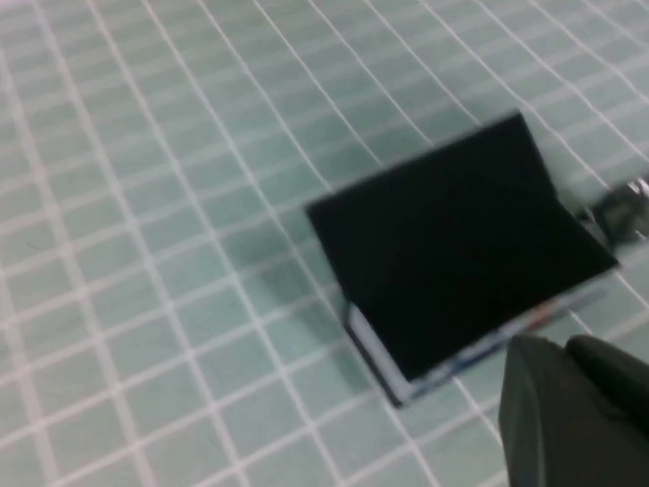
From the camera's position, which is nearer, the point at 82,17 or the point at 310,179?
the point at 310,179

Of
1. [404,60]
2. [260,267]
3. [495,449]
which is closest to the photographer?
[495,449]

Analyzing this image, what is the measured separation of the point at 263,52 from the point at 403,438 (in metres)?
0.375

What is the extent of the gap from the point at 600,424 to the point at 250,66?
20.71 inches

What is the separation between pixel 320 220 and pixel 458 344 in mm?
111

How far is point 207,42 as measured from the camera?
1.900 ft

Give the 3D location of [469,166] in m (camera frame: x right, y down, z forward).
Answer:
(0.098, -0.057, 0.406)

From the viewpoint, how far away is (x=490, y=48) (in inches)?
22.60

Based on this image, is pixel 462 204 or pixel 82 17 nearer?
pixel 462 204

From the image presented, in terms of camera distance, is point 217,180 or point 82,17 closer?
point 217,180

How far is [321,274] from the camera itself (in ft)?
1.426

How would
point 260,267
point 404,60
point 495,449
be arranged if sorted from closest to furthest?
1. point 495,449
2. point 260,267
3. point 404,60

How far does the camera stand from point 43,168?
0.490 meters

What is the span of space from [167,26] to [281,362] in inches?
14.50

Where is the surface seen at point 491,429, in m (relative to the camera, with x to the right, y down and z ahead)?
(0.103, 0.107, 0.372)

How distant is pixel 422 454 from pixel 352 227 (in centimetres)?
14.2

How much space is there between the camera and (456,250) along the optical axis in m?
0.391

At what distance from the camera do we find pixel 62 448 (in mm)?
367

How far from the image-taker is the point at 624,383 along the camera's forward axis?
0.091 metres

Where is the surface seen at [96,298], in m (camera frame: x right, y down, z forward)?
(-0.154, 0.032, 0.423)

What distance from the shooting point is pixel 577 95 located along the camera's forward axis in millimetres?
537

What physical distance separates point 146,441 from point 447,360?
0.185 meters

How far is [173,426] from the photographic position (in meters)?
0.374
